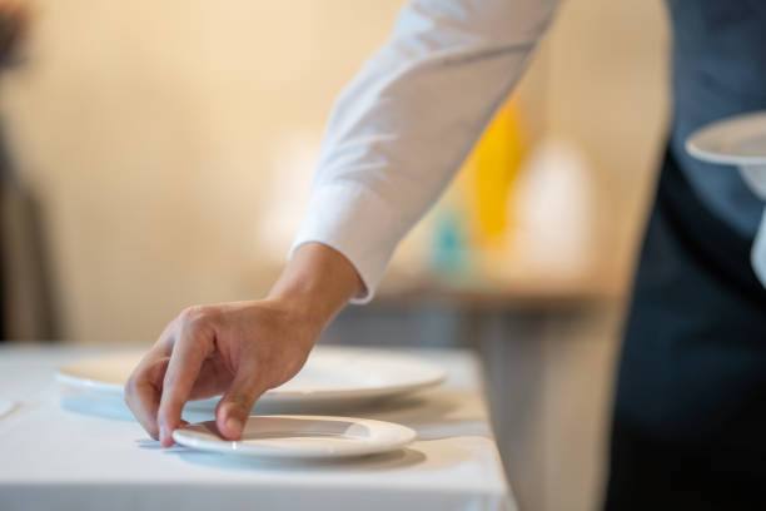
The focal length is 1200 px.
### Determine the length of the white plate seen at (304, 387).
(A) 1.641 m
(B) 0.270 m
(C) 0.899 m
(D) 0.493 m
B

